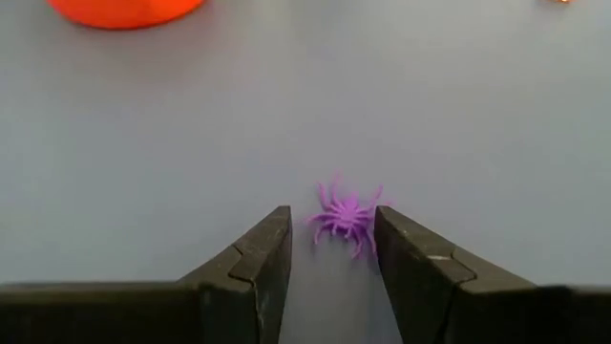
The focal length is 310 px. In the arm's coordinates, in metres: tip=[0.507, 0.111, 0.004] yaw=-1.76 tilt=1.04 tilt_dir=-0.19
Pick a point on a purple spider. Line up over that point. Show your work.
Purple spider: pixel (346, 219)
Spot straight below the gripper: (331, 226)
Gap right in the image ≈ 0.006 m
Gap up in the image ≈ 0.003 m
Image right, in the arm's axes = (cos(yaw), sin(yaw)) = (cos(-1.76), sin(-1.76)) = (-0.188, -0.982)
Image up, in the arm's axes = (-sin(yaw), cos(yaw)) = (0.982, -0.188)
Move = gap right * image right + gap up * image up = 0.006 * (-0.188, -0.982) + 0.003 * (0.982, -0.188) = (0.002, -0.006) m
Target = tip + move = (0.507, 0.111) + (0.002, -0.006) = (0.509, 0.105) m
Distance to move = sqrt(0.002^2 + (-0.006)^2) = 0.006 m
Lined up to begin with (within 0.02 m)? 0.006 < 0.02, so yes
